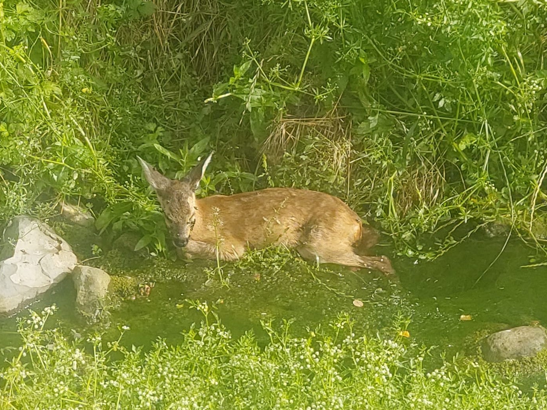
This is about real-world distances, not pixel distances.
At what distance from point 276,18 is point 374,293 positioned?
232cm

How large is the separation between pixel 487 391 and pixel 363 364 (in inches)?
26.5

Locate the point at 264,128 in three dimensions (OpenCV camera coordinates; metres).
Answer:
(-0.07, -0.60, 5.57)

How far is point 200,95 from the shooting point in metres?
6.09

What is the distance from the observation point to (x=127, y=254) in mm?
5217

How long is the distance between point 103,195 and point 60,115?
2.19 feet

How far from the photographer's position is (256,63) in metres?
5.04

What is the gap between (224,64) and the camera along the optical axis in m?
6.03

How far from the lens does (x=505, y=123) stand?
505 cm

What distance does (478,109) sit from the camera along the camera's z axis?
4.91 meters

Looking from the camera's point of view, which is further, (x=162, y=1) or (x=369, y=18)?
(x=162, y=1)

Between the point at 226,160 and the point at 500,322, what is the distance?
2.51 metres

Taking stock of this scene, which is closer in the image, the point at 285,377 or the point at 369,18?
the point at 285,377

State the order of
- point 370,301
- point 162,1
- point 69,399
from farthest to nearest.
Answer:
1. point 162,1
2. point 370,301
3. point 69,399

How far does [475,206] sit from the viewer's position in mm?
5157

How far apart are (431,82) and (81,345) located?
297cm

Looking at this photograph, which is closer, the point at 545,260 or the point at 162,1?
the point at 545,260

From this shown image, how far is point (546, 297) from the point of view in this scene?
4.54 meters

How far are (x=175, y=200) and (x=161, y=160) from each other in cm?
64

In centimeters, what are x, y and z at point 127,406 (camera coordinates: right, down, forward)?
(-71, 98, 343)

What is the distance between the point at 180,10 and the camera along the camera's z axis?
6015mm

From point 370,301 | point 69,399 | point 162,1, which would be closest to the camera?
point 69,399

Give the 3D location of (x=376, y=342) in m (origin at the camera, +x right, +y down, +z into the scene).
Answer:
(0.57, 0.76, 3.91)
